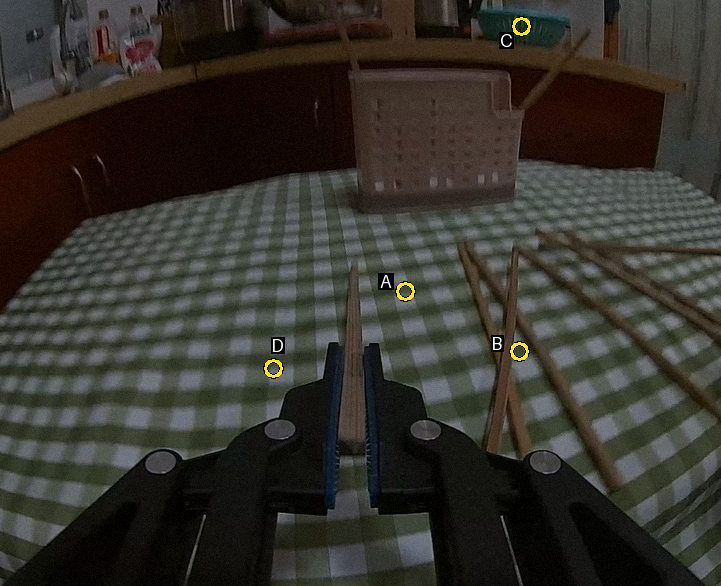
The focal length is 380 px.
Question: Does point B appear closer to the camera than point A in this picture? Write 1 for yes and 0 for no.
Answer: 1

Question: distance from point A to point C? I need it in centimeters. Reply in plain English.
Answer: As the crow flies, point A to point C is 91.2cm.

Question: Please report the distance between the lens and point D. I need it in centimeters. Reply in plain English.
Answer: The range from the camera to point D is 22.6cm.

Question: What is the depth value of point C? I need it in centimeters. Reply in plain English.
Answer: From the viewpoint of this photo, point C is 75.0cm away.

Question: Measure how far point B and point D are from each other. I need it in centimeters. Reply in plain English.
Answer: Point B and point D are 15.3cm apart.

